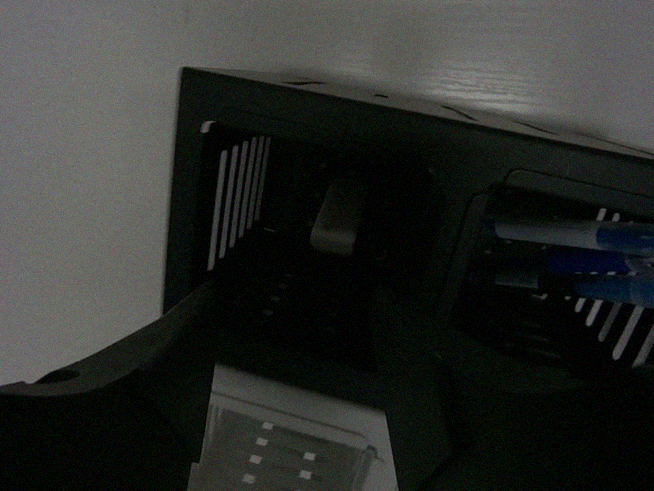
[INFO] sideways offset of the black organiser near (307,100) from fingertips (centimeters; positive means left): -0.4
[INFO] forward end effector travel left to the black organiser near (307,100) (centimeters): 3.6
